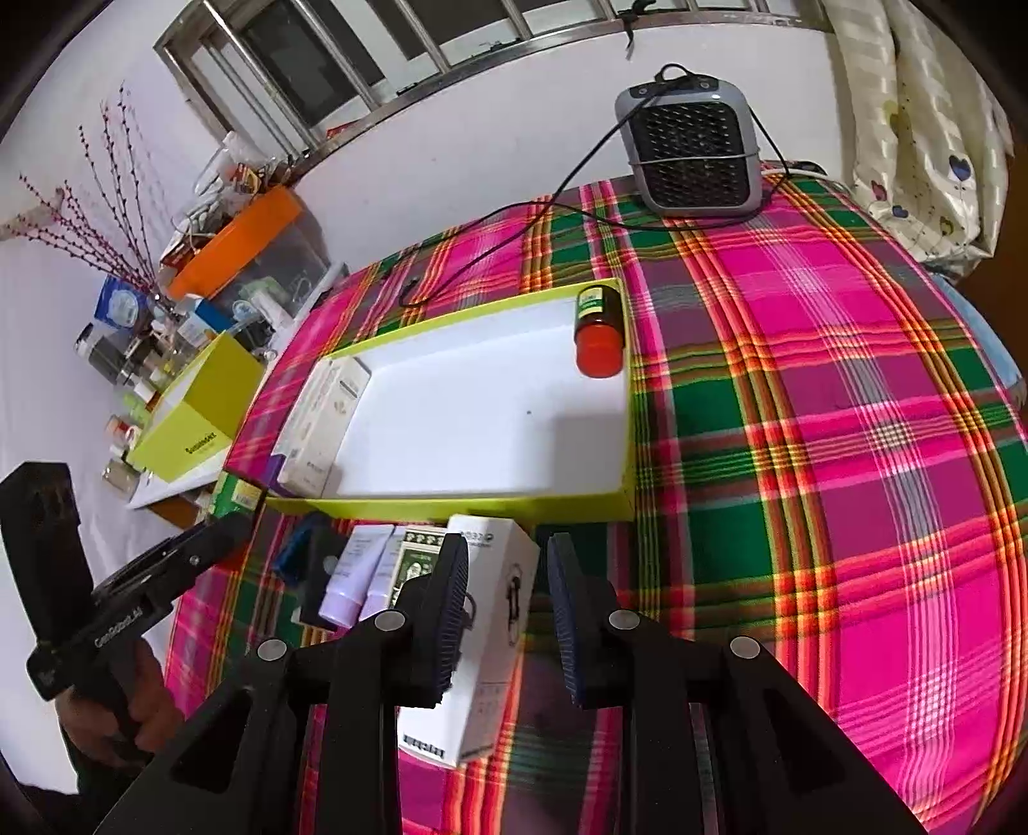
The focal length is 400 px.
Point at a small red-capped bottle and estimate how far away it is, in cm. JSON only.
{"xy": [597, 311], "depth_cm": 22.0}
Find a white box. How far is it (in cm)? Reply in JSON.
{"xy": [451, 735], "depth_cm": 11.7}
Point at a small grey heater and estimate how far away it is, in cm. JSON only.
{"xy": [691, 143], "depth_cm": 23.1}
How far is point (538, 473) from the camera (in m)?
0.21
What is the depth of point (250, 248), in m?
0.48
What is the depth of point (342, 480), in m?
0.28
